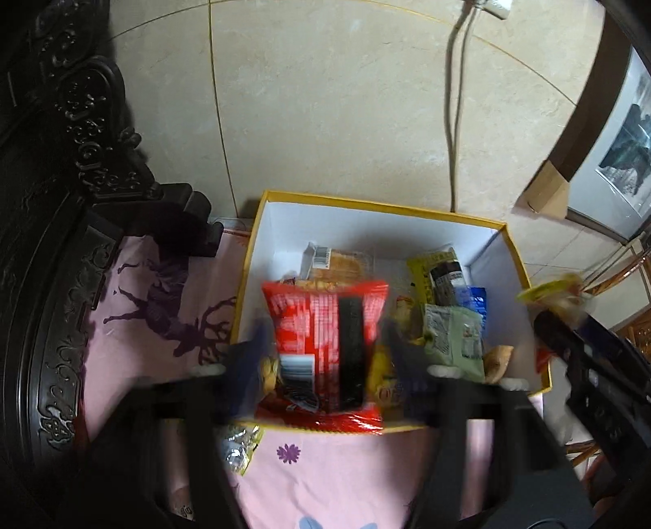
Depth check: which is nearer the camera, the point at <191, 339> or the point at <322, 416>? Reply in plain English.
The point at <322, 416> is closest.
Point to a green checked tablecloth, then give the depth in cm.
I don't see a green checked tablecloth.
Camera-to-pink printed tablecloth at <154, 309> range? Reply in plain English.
Roughly 28.3 cm.
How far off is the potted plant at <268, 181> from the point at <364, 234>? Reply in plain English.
This photo doesn't show any potted plant.
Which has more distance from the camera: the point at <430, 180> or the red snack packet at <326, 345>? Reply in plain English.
The point at <430, 180>, I'd say.
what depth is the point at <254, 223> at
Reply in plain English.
23.8 cm or so.
